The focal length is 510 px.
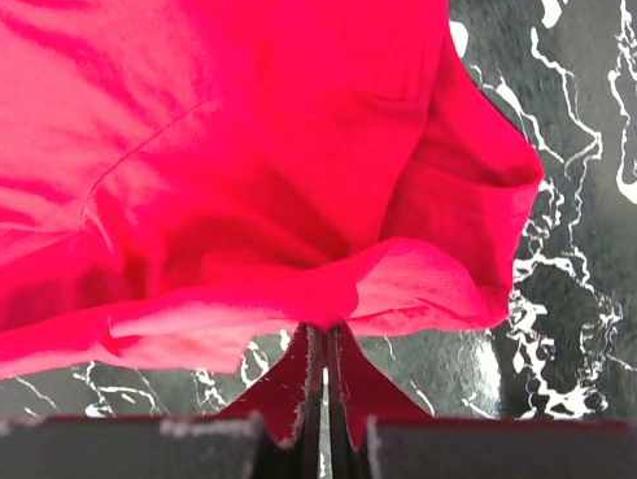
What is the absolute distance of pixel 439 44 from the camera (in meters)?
0.233

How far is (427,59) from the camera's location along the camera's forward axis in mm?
234

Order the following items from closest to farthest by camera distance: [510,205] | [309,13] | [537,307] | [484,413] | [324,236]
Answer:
[309,13]
[510,205]
[324,236]
[537,307]
[484,413]

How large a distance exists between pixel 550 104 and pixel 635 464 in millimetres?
249

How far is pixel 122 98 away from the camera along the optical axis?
25.5 centimetres

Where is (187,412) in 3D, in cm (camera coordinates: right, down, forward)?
(-9.5, 12.6, 36.7)

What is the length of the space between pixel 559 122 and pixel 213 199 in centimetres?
18.1

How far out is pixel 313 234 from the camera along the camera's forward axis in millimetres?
276

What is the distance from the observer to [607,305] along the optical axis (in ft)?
0.973

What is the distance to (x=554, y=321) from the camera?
305 millimetres

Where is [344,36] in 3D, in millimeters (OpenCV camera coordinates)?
(12, -92, 234)

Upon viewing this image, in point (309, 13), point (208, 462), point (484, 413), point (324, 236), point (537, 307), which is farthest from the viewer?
point (484, 413)

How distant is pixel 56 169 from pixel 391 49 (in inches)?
7.26

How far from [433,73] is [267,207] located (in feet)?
0.350

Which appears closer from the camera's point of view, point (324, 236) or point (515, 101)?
point (515, 101)

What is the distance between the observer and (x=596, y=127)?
0.821 ft

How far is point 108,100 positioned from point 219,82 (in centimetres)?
5.8

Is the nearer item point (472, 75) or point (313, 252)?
point (472, 75)

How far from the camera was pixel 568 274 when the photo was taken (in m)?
0.289

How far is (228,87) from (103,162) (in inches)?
3.16

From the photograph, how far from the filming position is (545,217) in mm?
275

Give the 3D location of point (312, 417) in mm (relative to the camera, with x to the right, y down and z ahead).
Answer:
(-1, 28, 78)

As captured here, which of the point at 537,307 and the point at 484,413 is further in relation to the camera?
the point at 484,413
